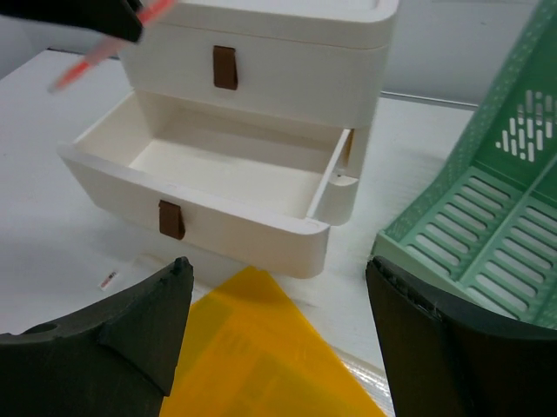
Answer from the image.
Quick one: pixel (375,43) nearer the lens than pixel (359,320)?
Yes.

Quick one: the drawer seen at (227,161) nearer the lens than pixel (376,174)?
Yes.

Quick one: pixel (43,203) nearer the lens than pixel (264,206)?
No.

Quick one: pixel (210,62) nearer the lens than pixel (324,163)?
Yes.

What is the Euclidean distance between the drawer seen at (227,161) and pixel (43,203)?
~27.7 cm.

